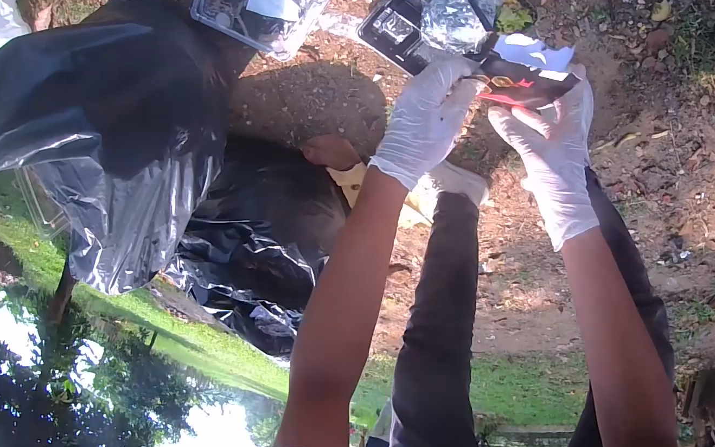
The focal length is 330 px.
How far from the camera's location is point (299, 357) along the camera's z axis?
0.32m

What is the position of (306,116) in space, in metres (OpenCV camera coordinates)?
(-0.130, -0.266, 0.793)

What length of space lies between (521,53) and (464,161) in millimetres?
532

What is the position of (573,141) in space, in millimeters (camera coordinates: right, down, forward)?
(211, -89, 276)

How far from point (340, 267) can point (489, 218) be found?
2.326ft

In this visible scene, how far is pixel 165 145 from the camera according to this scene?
392 mm

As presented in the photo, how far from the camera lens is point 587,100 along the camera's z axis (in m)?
0.48

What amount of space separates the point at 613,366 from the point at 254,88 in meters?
0.86

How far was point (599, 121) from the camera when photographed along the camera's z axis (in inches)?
20.99

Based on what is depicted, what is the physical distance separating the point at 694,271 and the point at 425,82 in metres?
1.19

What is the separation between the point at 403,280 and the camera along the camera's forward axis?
1.32 m

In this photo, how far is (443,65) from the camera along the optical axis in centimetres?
29.1

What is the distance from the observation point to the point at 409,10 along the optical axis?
481 millimetres

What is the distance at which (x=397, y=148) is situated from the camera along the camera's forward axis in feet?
1.04

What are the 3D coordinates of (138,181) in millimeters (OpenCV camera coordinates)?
(-295, -64, 373)

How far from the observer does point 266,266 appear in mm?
734
